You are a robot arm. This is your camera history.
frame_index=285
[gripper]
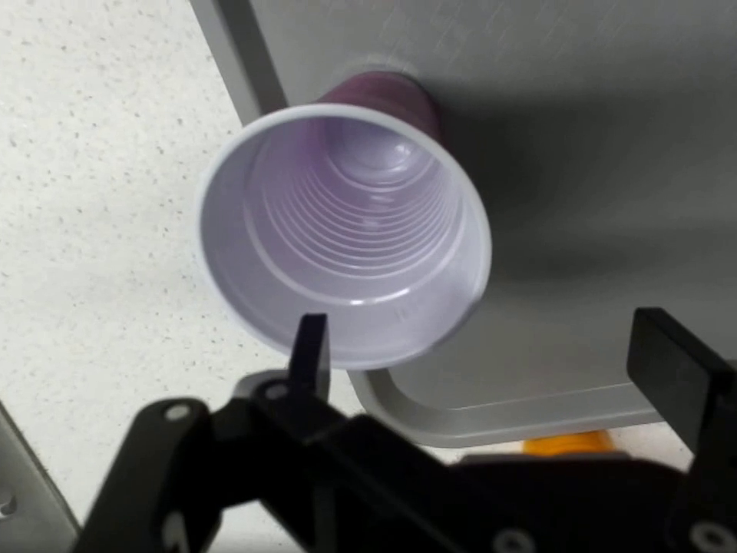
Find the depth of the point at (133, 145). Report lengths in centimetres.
roughly 29.3 centimetres

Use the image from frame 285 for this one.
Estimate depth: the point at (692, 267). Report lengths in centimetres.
roughly 29.4 centimetres

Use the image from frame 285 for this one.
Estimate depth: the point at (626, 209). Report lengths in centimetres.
roughly 28.1 centimetres

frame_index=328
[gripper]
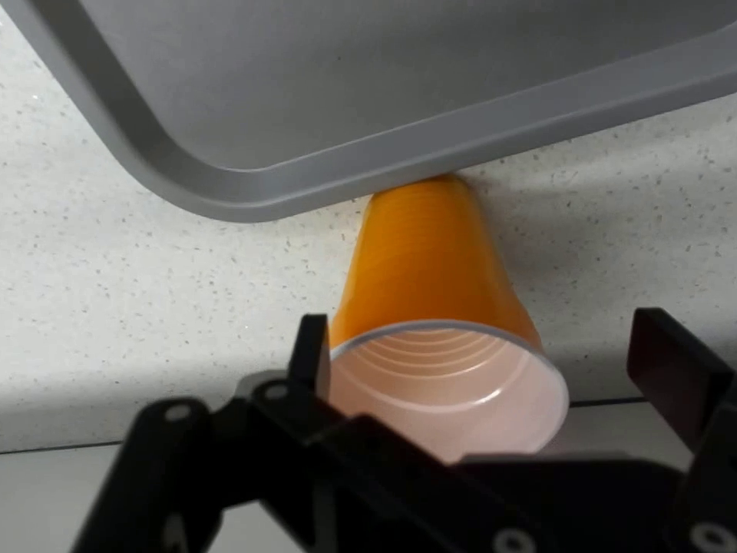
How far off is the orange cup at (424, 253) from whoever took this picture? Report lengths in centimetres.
roughly 20.6 centimetres

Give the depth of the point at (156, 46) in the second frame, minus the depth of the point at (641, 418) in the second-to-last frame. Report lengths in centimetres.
-10.2 centimetres

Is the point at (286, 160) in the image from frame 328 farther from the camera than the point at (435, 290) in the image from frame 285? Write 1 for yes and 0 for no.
1

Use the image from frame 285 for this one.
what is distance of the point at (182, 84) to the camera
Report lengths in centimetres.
roughly 27.3 centimetres

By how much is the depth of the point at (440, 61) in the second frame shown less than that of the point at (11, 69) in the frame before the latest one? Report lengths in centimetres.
4.9 centimetres

